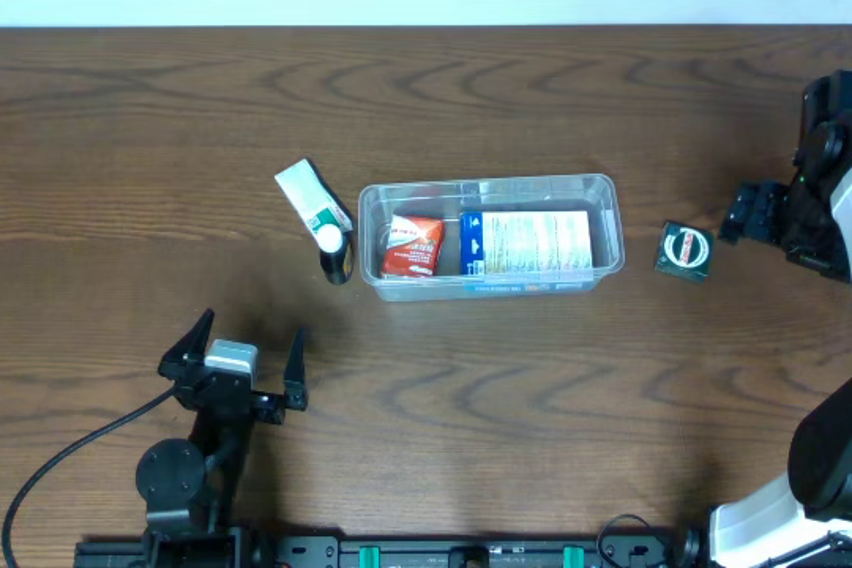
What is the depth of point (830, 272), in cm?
71.3
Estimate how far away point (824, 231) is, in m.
0.662
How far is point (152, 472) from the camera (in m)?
0.592
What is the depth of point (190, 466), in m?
0.594
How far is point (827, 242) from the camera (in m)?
0.709
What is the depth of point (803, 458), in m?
0.499
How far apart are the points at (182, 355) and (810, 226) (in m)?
0.603
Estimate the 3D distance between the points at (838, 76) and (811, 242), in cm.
15.5
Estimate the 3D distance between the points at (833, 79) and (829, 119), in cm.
4.8
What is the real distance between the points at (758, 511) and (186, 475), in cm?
47.6
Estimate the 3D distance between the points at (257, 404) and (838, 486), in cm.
48.2
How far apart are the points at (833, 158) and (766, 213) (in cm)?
17.0
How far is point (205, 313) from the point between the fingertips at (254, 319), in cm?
5.0
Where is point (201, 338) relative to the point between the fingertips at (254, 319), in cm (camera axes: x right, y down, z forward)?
-5.4, 1.9, -0.7
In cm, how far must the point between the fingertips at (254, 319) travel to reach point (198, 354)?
6.8
